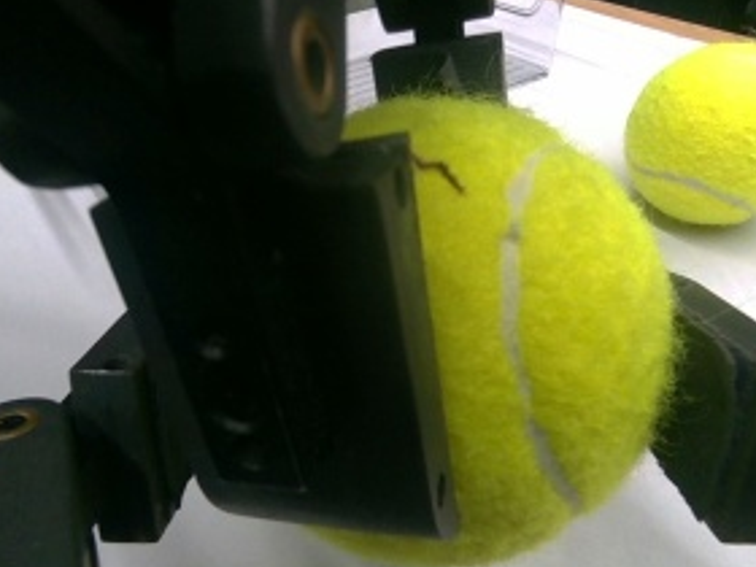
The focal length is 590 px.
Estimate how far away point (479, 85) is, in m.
0.122
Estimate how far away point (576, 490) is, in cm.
7.2
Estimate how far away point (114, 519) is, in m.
0.073
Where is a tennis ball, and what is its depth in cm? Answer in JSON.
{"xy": [733, 114], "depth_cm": 19.2}
